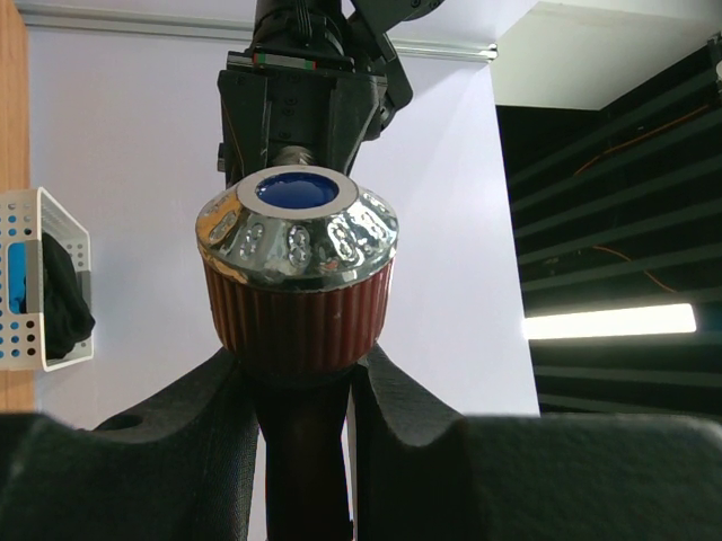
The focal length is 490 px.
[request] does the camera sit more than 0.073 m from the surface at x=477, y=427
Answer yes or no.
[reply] No
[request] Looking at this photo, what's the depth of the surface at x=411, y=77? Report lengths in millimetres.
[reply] Around 1038 mm
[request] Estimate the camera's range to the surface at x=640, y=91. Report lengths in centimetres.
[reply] Around 201.5 cm
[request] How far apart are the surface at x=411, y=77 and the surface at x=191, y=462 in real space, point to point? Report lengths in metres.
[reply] Around 1.079 m
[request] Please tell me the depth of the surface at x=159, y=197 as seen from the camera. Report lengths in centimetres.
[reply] Around 83.9 cm
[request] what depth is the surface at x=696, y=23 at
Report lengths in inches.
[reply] Around 61.6 in
